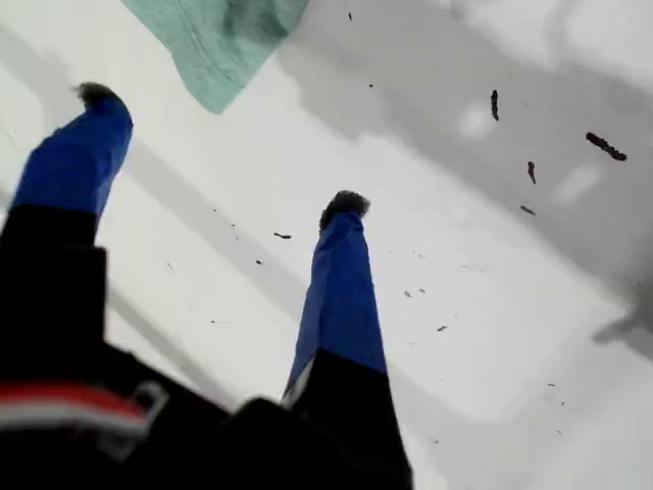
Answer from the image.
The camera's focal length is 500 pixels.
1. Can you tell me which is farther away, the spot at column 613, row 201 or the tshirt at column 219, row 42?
My answer is the tshirt at column 219, row 42.
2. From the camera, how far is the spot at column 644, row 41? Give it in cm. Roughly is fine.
About 15 cm.
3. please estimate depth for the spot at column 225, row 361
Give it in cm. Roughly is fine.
Somewhere near 35 cm.
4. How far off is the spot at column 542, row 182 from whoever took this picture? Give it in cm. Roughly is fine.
Roughly 18 cm from the viewpoint.
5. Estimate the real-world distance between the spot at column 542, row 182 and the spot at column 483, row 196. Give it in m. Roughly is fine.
That's roughly 0.02 m.
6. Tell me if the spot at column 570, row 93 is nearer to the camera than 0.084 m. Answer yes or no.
No.
